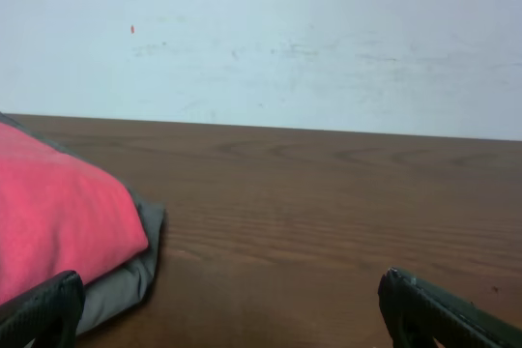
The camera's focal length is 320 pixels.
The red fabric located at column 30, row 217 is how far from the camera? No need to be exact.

19cm

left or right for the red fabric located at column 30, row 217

left

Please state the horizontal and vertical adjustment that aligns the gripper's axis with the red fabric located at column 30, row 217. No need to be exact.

13cm left and 4cm down

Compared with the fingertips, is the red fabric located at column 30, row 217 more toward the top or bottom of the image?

top

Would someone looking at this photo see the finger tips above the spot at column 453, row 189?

no

